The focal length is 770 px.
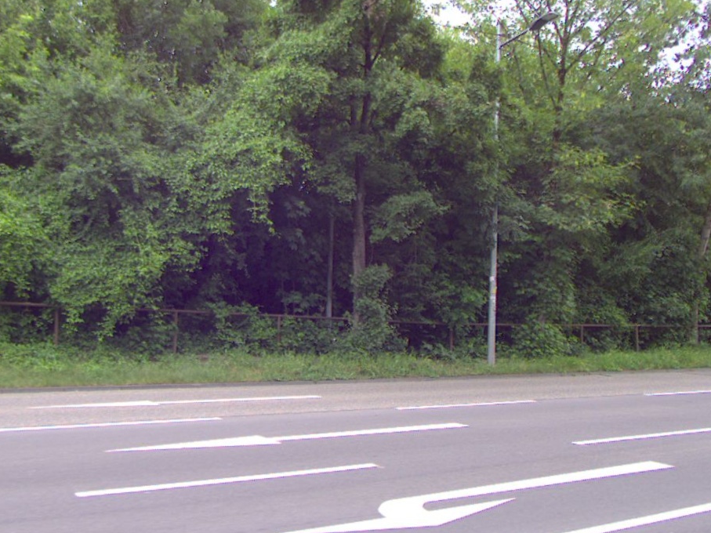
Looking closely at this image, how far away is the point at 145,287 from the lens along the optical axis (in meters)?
16.2

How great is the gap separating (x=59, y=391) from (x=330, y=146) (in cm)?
782

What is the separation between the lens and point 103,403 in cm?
1017

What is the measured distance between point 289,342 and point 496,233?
6.65 meters

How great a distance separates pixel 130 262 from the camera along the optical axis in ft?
47.0

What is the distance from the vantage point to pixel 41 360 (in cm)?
1295

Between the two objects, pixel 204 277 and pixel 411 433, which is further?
pixel 204 277

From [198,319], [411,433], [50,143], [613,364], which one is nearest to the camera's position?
[411,433]

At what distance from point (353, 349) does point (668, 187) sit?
14293 millimetres

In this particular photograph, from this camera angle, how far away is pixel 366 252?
2106 centimetres

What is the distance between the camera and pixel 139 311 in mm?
15521

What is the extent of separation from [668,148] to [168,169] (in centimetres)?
1775

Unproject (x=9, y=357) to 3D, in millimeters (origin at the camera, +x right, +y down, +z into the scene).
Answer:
(-6049, 1514, 12729)

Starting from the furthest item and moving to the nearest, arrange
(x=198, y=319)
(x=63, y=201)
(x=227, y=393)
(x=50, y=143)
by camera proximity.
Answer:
1. (x=198, y=319)
2. (x=50, y=143)
3. (x=63, y=201)
4. (x=227, y=393)

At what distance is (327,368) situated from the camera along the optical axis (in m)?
15.5

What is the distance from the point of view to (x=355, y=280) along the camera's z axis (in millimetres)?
17246

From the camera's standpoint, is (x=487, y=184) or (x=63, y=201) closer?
(x=63, y=201)

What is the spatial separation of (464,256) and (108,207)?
29.8 feet

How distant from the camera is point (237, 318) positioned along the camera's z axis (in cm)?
1669

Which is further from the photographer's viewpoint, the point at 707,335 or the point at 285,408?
the point at 707,335

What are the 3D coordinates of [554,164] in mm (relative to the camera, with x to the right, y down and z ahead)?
(5141, -2561, 21837)

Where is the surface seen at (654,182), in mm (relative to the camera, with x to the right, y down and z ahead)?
(9029, -2440, 25930)

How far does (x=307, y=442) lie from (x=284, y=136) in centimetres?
843
